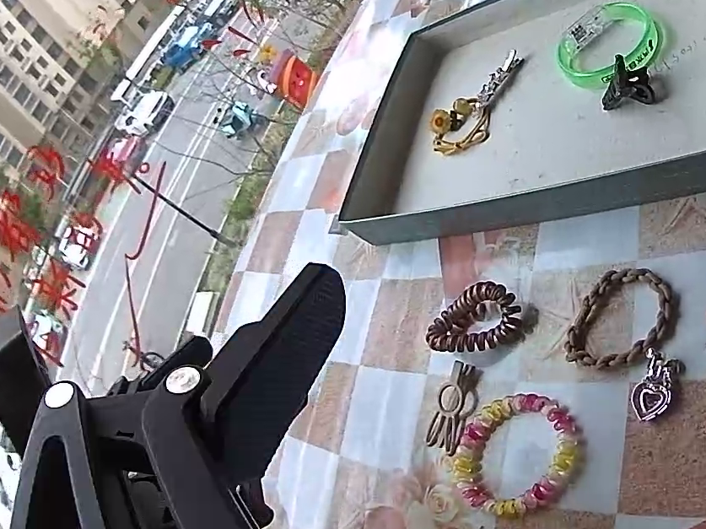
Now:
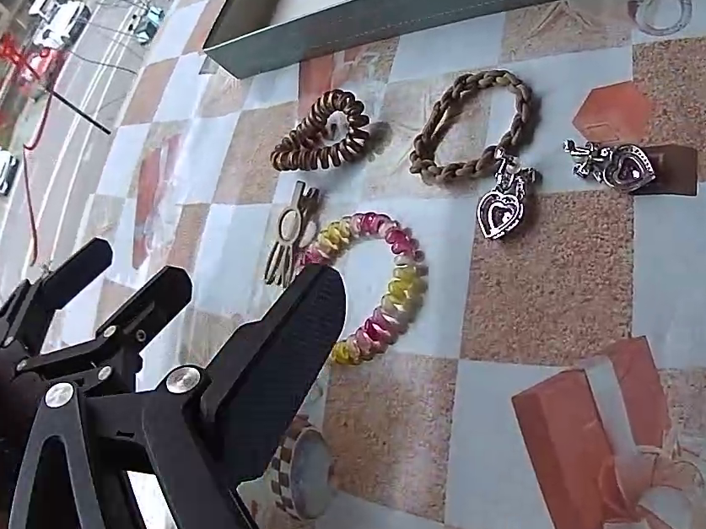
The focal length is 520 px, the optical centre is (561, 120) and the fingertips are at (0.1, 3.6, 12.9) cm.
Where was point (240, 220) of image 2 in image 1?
[394, 386]
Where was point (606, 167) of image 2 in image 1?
out of view
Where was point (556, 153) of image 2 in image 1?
[696, 347]
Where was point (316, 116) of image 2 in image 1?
[467, 300]
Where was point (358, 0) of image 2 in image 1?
[502, 199]
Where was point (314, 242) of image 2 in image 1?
[475, 414]
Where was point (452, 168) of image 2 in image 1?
[606, 360]
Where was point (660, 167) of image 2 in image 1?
out of view
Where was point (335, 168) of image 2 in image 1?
[490, 350]
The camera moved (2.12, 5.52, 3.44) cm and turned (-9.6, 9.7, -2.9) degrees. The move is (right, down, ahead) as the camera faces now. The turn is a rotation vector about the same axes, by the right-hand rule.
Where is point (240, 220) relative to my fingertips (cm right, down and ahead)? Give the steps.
Match in image 1: (394, 386)
Lens distortion: too large to triangulate
Depth by eye ~ 24.8 cm
Right of the camera ~ -18.0 cm
Down from the camera ~ 5.6 cm
Offset = (right, down, depth) - fingertips = (-18.0, 5.6, 24.8) - (0.1, 3.6, 12.9) = (-18.1, 2.0, 11.9) cm
If I closed now, would that point be between the fingertips? no
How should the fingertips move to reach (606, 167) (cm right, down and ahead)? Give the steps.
Match in image 1: out of view, so can't triangulate
Depth by eye ~ 19.3 cm
Right of the camera = (x - centre x) * depth / focal length = (606 - 561) * 19.3 / 520 = 1.7 cm
Down from the camera = (y - centre y) * depth / focal length = (167 - 120) * 19.3 / 520 = 1.7 cm
Offset = (right, down, depth) - fingertips = (1.7, 1.7, 19.3) - (0.1, 3.6, 12.9) = (1.6, -1.9, 6.4) cm
If I closed now, would that point be between the fingertips? no
